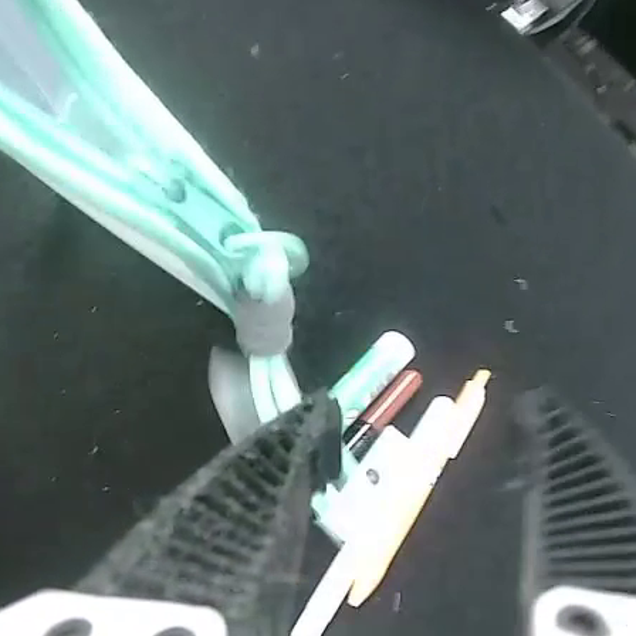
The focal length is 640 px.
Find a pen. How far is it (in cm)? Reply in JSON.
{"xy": [364, 432], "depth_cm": 33.4}
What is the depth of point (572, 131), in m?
0.467
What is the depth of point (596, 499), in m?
0.102
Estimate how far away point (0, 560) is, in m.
0.263
